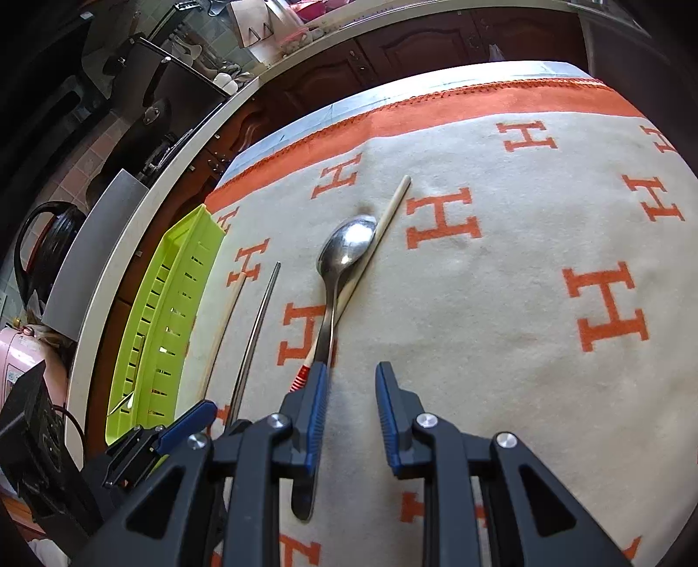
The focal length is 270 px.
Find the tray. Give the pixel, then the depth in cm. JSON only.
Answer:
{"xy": [174, 279], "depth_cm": 22.5}

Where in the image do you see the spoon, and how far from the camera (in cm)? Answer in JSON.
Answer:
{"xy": [349, 244], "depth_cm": 16.8}

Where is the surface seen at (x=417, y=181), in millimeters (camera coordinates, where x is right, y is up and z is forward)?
(50, 87, 178)

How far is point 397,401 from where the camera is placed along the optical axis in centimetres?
9.0

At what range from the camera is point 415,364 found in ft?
0.409

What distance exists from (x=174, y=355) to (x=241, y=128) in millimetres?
691

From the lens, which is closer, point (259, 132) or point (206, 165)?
point (206, 165)

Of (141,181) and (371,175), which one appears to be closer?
(371,175)

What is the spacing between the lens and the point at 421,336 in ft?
0.424

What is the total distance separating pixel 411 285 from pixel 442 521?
0.390 ft

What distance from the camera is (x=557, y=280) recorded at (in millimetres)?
104

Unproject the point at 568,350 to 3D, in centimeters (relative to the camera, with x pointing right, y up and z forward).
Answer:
(9.9, -2.3, 8.9)

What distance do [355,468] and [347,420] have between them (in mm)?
26

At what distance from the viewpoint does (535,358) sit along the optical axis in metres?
0.097

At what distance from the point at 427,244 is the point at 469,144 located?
0.106 metres

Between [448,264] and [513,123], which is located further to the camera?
[513,123]

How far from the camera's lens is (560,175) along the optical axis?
12.3 centimetres

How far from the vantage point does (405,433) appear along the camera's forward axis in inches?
2.91

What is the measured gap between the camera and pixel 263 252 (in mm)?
228
